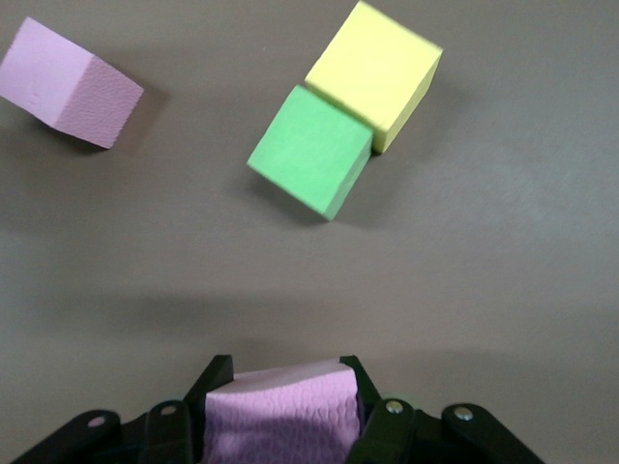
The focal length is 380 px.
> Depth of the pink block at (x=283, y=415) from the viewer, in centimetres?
~12.6cm
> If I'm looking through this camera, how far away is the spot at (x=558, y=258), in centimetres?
~26.3cm
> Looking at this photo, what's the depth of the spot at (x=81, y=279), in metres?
~0.320m
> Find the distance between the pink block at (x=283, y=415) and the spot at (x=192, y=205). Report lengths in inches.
~8.6in
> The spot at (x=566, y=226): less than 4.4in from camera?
no
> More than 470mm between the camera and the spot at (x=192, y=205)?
no
